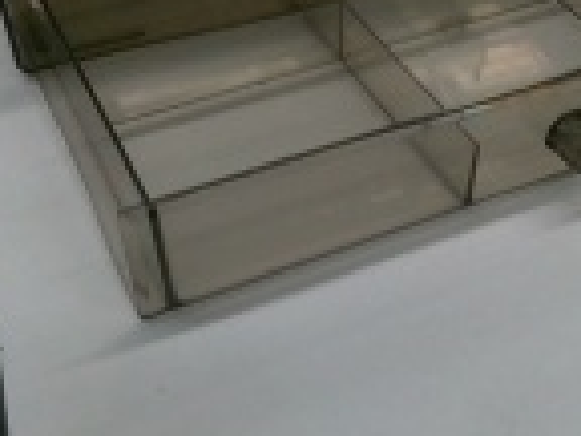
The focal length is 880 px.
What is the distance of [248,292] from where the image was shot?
18.9cm

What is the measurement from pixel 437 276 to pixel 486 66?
82mm

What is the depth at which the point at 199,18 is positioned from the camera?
262 mm

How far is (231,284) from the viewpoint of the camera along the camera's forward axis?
19.0 centimetres

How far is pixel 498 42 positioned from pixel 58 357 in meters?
0.155

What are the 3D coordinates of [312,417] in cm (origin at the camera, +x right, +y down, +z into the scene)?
(0.4, 3.8, 16.5)

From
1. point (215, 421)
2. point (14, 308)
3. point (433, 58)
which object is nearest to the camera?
point (215, 421)

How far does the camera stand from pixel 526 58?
0.251 metres

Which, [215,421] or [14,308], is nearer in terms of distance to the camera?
[215,421]

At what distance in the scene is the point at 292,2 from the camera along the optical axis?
0.270 meters

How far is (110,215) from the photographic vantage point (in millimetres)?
203

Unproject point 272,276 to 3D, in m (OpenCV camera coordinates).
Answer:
(-0.004, 0.013, 0.193)

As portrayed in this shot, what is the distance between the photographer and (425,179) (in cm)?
19.4

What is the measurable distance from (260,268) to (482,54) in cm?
10.4

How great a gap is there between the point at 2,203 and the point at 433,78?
0.119 m

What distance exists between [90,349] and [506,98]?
0.333 feet

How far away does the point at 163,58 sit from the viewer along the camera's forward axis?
258 millimetres

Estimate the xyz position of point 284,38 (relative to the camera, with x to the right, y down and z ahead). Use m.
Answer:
(-0.002, -0.052, 0.262)

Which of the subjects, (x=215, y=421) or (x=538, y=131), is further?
(x=538, y=131)

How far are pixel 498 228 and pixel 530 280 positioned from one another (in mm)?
17

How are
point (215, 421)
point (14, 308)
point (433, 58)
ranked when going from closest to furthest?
1. point (215, 421)
2. point (14, 308)
3. point (433, 58)

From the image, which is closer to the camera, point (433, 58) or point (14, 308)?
point (14, 308)

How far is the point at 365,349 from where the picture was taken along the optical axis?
0.177 metres
